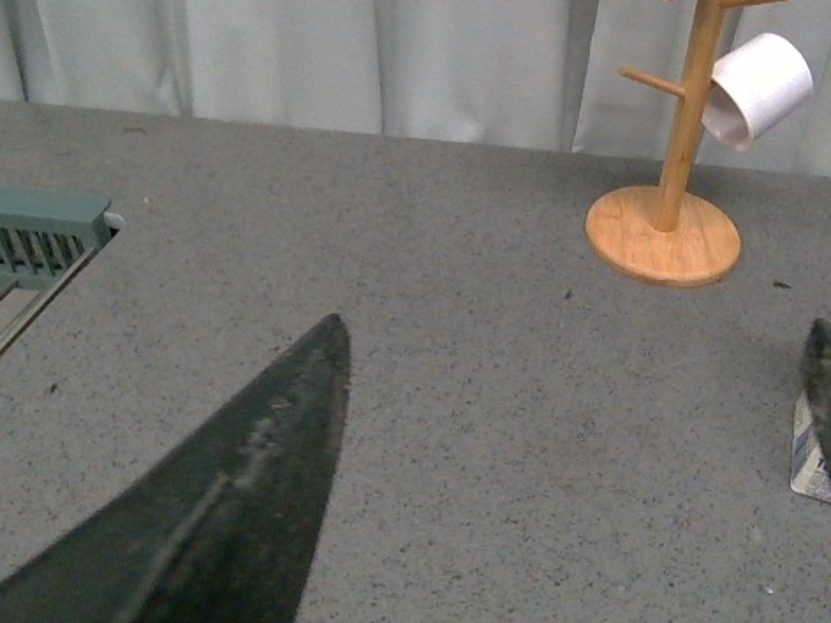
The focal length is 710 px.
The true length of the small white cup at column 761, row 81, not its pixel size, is 95 millimeters.
